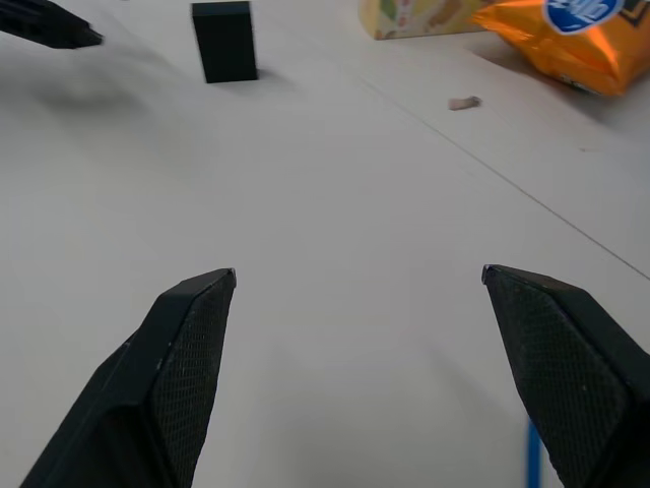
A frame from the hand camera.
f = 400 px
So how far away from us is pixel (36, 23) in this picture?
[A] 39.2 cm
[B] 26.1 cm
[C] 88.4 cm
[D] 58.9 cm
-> B
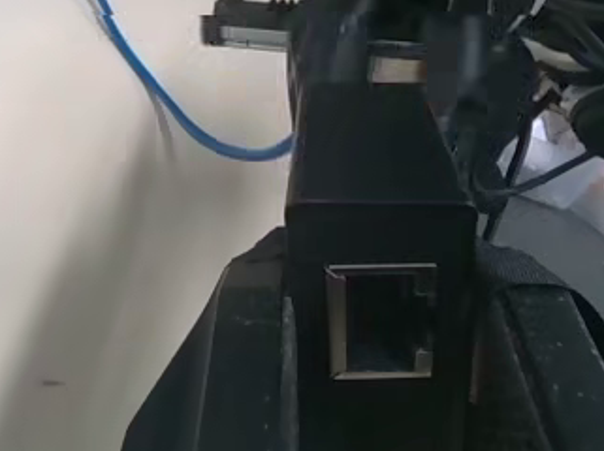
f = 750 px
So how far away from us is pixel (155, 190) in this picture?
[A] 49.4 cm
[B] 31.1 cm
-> B
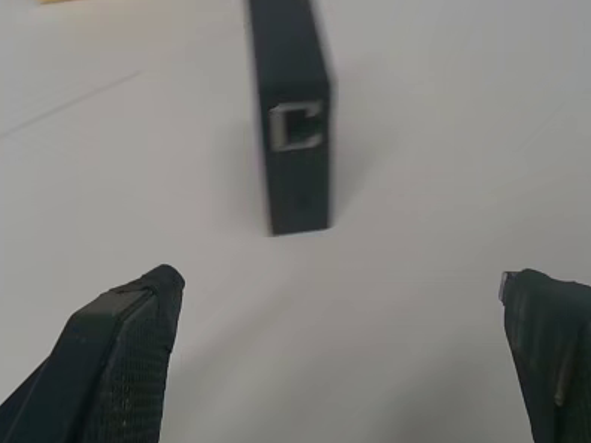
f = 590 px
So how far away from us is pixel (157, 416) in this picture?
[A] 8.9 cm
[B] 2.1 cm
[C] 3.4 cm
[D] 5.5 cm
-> A
